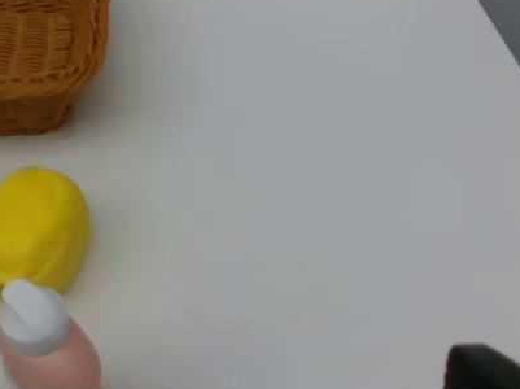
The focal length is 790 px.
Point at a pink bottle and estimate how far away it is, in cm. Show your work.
Pixel: (51, 358)
Edge pixels: (11, 388), (99, 362)
Size in the image = √((99 − 11)² + (388 − 362)²) = 92 px
Real size ≈ 4.2 cm
Distance = focal length × real size / size in the image = 790 × 4.2 / 92 = 36.1 cm
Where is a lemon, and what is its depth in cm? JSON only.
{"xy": [33, 222], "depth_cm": 44.0}
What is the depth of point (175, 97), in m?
0.585
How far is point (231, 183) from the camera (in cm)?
52.8
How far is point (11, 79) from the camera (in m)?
0.502
